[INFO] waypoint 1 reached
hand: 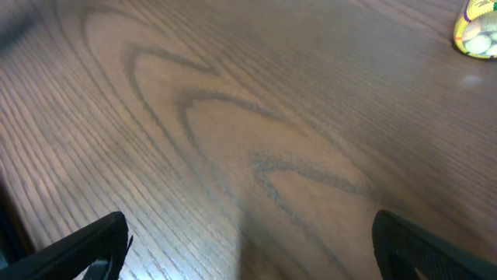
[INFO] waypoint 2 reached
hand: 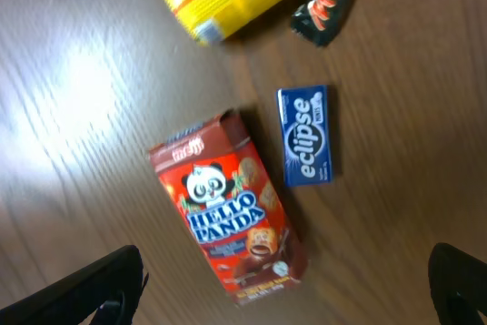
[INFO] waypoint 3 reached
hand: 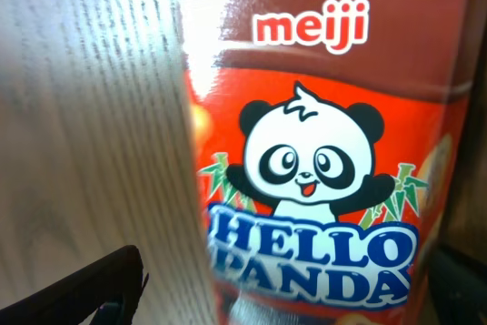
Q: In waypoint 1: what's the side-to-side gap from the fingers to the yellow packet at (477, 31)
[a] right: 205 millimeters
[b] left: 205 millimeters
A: [a]
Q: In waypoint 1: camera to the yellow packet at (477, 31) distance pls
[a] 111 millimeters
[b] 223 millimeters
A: [b]
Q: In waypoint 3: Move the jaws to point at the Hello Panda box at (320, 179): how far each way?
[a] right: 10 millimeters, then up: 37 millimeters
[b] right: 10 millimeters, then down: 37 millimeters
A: [a]
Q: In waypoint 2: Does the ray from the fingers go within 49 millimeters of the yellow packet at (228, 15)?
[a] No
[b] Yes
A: [a]
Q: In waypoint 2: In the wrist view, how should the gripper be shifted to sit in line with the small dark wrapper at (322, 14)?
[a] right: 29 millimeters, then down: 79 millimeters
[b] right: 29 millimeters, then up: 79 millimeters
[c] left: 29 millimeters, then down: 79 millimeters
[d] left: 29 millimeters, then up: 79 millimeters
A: [b]
